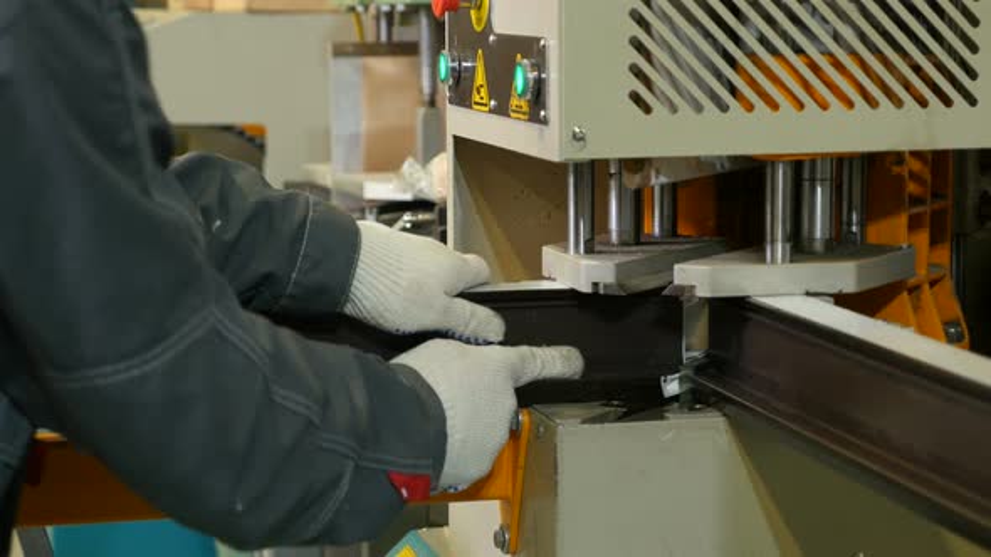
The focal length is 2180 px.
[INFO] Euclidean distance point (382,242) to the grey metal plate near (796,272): 0.35 meters
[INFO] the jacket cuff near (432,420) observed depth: 1.66 meters
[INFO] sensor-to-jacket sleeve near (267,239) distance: 1.83 meters
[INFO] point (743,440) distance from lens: 1.83 meters
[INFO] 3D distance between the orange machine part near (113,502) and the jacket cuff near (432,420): 0.33 meters
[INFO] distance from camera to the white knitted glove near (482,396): 1.71 meters
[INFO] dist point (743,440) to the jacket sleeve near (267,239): 0.43 meters
